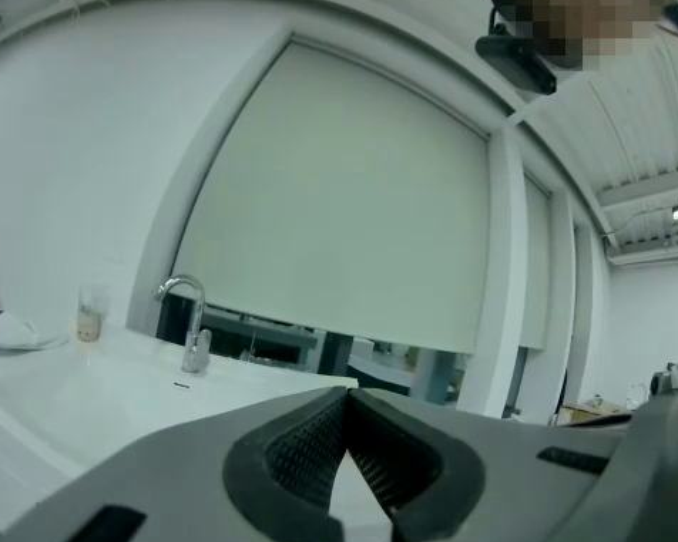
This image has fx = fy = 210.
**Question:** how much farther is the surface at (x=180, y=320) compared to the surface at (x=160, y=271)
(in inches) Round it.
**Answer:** 8

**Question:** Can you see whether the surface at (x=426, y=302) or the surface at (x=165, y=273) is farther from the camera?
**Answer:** surface at (x=426, y=302)

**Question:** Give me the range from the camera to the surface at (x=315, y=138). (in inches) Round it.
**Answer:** 32

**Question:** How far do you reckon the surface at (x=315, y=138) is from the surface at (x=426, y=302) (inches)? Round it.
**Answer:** 34

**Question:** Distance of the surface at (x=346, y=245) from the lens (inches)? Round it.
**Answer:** 33

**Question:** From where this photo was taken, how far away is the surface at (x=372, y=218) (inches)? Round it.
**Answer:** 34

